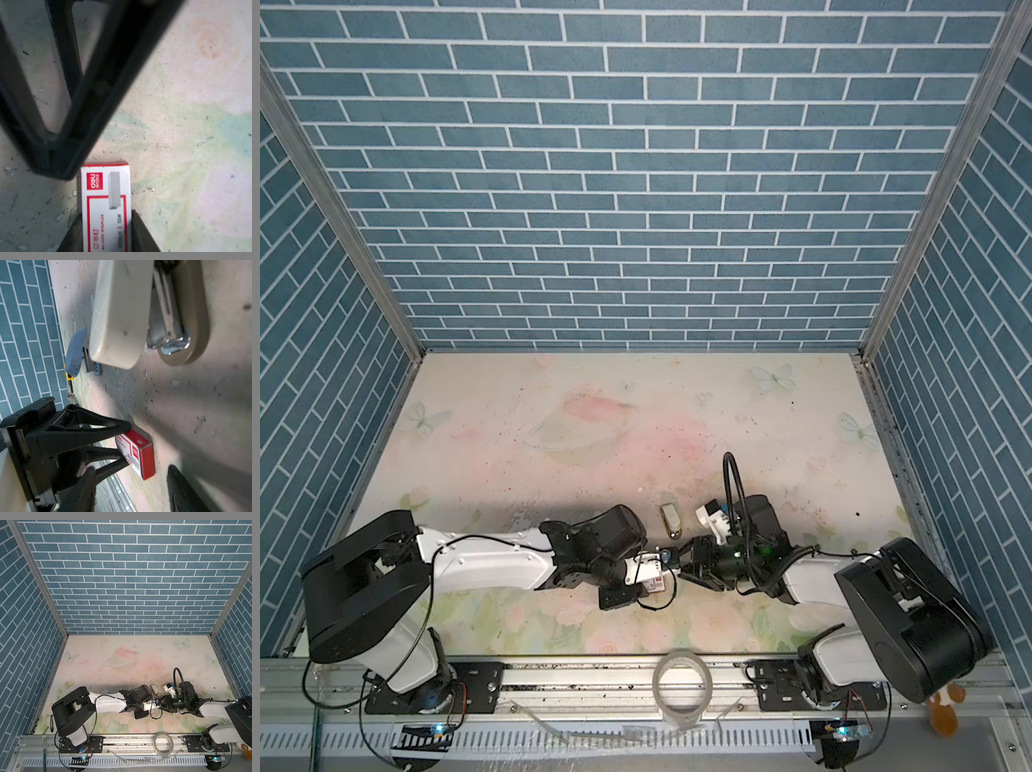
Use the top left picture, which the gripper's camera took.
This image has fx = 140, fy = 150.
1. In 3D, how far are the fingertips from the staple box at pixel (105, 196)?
0.017 m
